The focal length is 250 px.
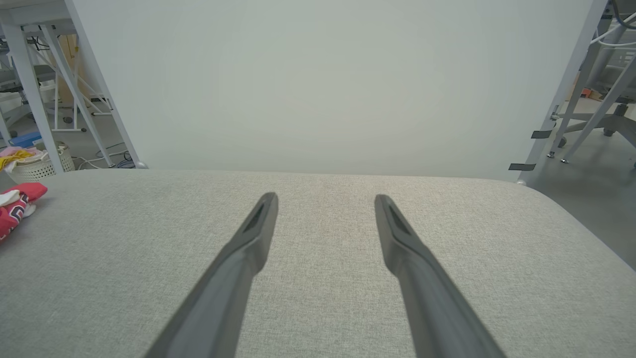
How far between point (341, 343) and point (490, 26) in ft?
2.071

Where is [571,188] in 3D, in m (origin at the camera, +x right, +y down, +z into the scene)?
(1.168, 0.047, 1.074)

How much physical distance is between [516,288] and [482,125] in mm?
466

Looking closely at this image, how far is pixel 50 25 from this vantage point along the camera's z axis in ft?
3.353

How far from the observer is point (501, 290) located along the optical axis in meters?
0.250

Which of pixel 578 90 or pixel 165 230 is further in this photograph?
pixel 578 90

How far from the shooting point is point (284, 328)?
0.222 metres

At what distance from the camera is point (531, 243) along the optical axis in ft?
1.012

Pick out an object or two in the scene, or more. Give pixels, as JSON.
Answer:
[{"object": "garment", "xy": [18, 209]}]

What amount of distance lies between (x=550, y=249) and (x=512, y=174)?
0.436 m

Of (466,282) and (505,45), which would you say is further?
(505,45)

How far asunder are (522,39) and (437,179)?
1.163ft

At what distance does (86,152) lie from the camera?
1558mm

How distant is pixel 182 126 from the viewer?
0.715 m

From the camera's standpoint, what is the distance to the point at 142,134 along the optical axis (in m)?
0.752

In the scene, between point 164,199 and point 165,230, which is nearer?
point 165,230

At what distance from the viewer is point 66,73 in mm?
1109

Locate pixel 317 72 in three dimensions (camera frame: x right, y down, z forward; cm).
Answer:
(0.1, -25.3, 58.3)
